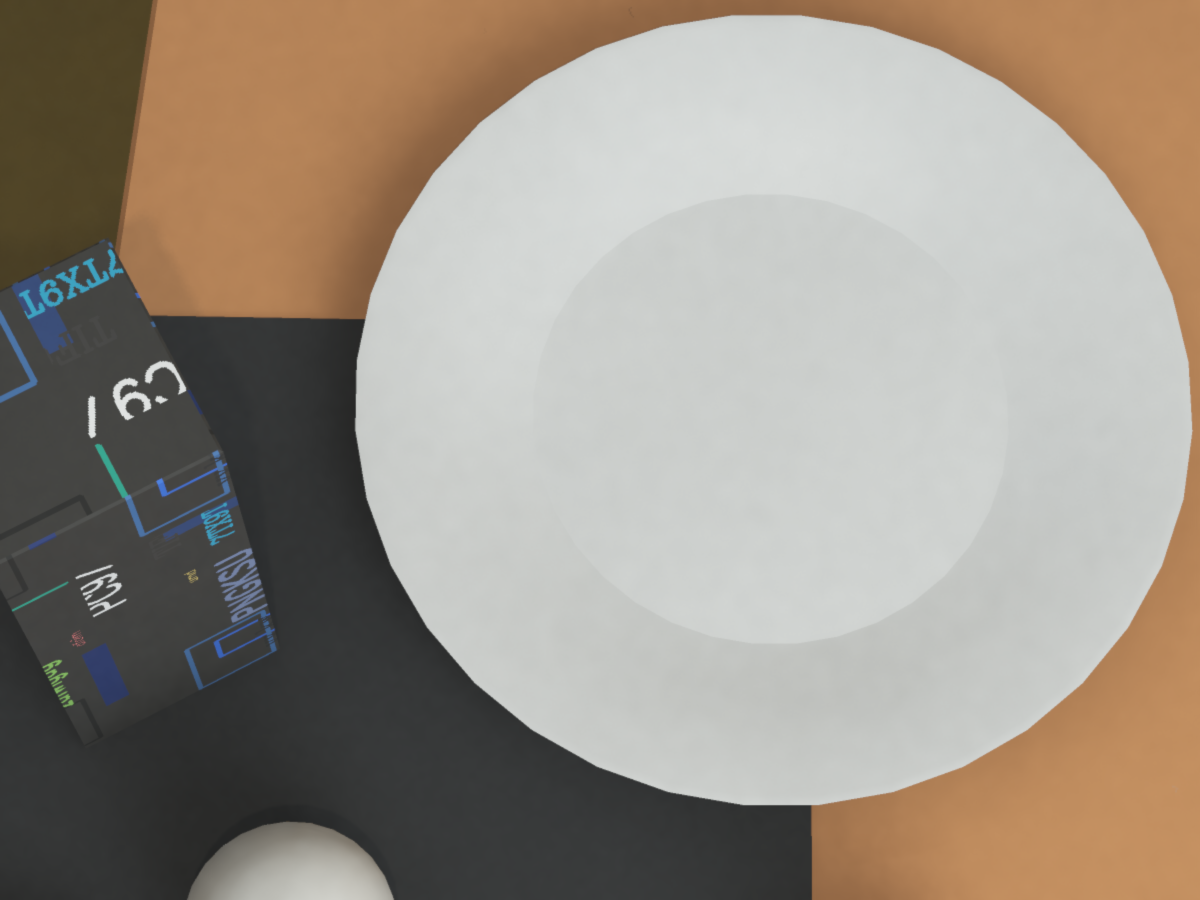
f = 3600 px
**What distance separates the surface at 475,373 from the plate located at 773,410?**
9.6 cm

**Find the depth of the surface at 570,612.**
113.0 cm

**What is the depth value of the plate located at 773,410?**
115.7 cm

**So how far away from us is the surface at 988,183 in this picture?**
117.3 cm

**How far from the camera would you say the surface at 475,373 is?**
115.4 cm

